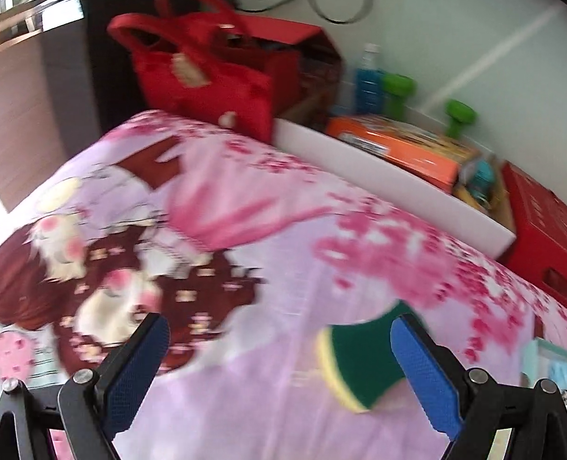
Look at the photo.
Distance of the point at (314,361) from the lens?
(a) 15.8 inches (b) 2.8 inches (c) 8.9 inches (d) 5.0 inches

(c)

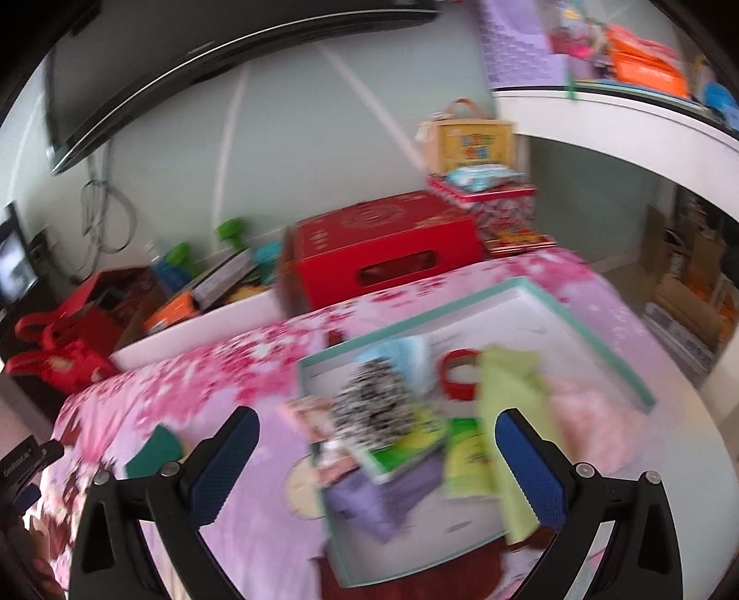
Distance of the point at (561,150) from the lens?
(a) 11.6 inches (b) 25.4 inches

(b)

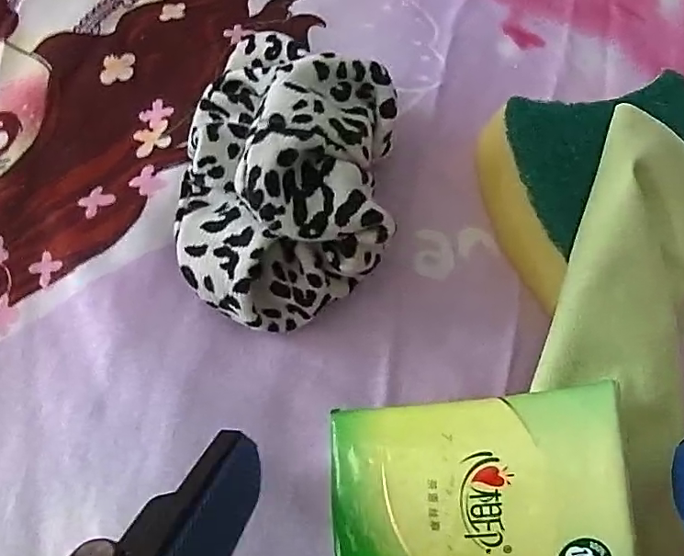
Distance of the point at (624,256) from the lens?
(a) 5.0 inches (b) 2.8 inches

(a)

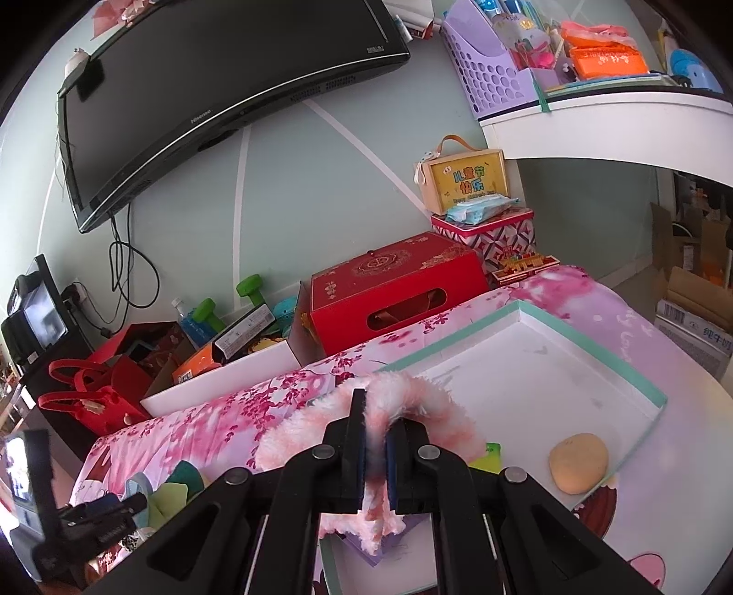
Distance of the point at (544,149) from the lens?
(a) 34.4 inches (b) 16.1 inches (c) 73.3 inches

(b)

